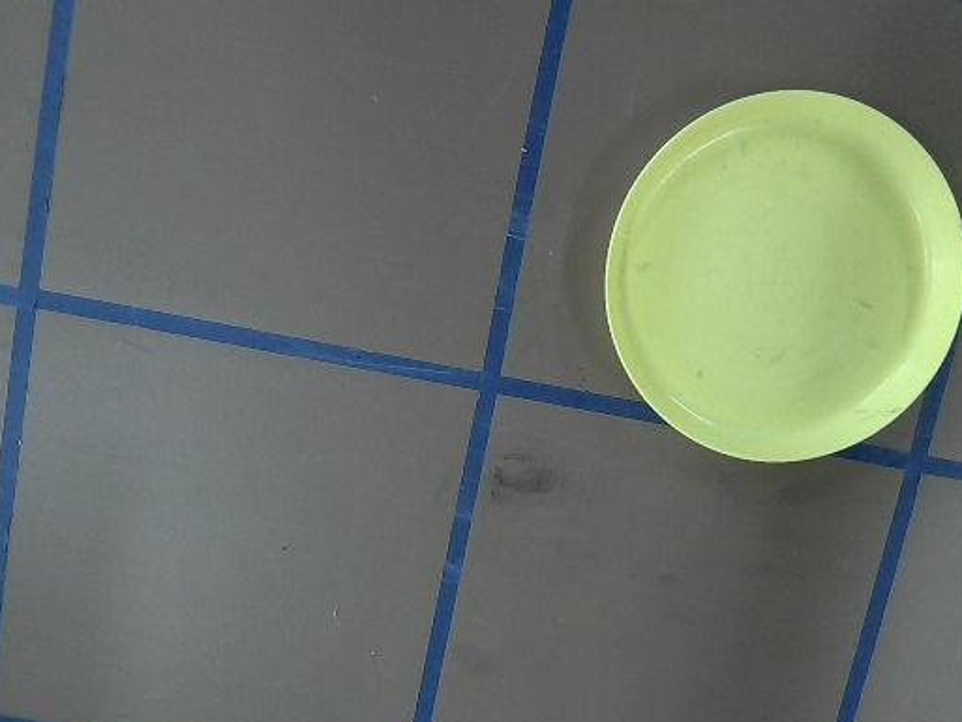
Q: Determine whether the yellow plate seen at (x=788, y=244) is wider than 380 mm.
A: No.
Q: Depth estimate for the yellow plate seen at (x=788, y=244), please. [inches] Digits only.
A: 17.7
